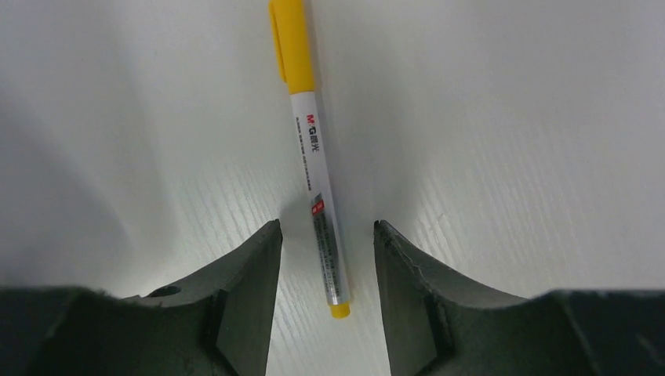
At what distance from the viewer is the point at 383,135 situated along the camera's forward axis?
0.15 metres

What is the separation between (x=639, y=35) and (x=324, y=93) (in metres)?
0.13

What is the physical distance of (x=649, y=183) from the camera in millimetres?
140

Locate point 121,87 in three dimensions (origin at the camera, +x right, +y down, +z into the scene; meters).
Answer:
(-0.094, -0.046, 0.151)

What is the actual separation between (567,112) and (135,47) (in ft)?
0.61

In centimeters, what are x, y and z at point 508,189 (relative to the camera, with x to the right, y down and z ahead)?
(7.6, 0.0, 14.5)

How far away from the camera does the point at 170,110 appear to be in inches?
5.95

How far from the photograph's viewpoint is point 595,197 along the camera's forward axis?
0.14 metres

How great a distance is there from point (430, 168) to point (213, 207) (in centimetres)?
10.0

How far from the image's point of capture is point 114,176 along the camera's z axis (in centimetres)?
15.8

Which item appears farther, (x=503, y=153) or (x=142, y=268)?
(x=142, y=268)

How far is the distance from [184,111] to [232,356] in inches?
4.41

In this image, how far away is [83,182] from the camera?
160 mm

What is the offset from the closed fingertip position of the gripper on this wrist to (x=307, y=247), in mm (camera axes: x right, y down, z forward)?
(-9, 10, 7)

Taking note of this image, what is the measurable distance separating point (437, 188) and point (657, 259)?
0.10m

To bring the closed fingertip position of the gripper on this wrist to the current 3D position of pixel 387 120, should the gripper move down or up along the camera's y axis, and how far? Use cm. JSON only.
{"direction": "up", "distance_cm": 4.6}

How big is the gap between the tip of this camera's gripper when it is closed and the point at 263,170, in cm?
3.8

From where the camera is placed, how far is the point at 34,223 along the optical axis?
0.542 ft

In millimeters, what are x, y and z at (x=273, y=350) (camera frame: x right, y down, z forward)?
(-28, 80, 166)

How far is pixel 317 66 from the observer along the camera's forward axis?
0.469 ft

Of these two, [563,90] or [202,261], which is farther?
[202,261]

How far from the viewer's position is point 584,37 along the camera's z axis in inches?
5.26

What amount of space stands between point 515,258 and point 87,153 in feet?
0.66

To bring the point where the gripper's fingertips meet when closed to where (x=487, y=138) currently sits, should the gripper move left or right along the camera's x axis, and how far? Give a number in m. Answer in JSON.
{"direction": "right", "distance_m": 0.068}
